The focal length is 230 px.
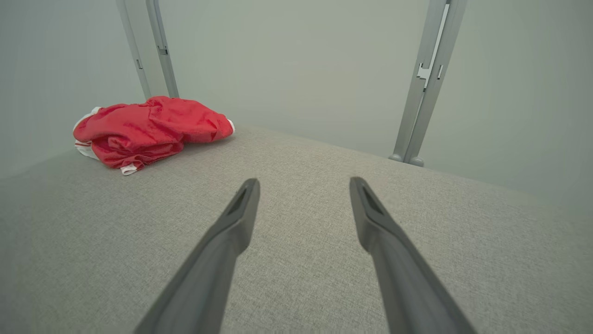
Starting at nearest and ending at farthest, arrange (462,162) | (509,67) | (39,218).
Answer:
(39,218) → (509,67) → (462,162)

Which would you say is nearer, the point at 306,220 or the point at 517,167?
the point at 306,220

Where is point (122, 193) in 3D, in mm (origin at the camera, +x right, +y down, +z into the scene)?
(-220, 36, 286)

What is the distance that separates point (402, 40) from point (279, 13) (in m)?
0.334

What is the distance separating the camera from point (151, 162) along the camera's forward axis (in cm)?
34.4

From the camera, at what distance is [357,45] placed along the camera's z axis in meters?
0.567

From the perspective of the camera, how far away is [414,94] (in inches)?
22.05

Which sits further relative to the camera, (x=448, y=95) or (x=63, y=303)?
(x=448, y=95)

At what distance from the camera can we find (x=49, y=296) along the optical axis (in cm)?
18.3

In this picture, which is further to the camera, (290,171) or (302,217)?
(290,171)

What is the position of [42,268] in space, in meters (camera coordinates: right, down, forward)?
(-0.240, 0.098, 0.203)

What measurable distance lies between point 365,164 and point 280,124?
46.8 centimetres

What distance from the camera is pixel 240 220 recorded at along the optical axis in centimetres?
8.3

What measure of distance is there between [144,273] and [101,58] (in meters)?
0.820

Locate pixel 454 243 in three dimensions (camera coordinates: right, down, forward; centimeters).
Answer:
(15.9, 7.8, 22.4)

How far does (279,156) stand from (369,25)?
0.412m

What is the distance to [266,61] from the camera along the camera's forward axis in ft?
2.284

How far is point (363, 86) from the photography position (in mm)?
604

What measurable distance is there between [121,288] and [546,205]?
1.594 ft

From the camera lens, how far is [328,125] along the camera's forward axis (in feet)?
2.285

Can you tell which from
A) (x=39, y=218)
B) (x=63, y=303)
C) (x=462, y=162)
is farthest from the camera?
(x=462, y=162)

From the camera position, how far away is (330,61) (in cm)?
61.2

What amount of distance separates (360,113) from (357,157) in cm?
29.8
